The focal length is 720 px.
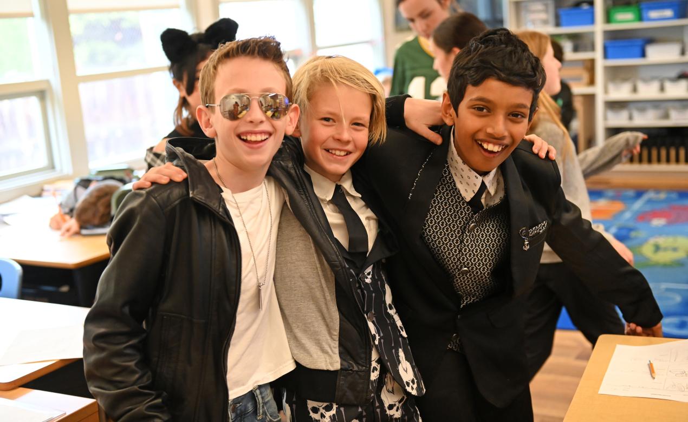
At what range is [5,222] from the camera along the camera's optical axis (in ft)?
12.8

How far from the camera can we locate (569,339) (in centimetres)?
385

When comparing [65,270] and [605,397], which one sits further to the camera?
[65,270]

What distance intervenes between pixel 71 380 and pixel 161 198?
0.96 meters

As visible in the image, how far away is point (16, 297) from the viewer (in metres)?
2.48

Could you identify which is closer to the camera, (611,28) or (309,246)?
(309,246)

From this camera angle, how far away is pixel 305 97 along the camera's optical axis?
1630 mm

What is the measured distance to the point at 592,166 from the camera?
296 cm

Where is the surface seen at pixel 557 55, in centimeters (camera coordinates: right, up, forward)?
(105, 76, 353)

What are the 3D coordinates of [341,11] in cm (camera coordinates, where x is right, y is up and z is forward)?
(-3, 210, 752)

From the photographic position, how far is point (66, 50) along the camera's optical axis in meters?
4.61

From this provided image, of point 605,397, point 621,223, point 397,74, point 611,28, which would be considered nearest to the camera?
point 605,397

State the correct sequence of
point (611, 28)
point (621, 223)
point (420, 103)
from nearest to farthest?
point (420, 103) → point (621, 223) → point (611, 28)

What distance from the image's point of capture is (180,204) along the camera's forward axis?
141 cm

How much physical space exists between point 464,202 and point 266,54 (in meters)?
0.58

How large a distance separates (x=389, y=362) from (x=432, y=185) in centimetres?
42

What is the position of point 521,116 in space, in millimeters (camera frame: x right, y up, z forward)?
(406, 216, 1637)

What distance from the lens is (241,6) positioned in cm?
606

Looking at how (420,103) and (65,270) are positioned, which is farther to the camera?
(65,270)

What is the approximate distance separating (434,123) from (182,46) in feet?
3.94

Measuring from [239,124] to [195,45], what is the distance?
125cm

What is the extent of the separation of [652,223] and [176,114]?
4395mm

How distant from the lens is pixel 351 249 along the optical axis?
1.59 m
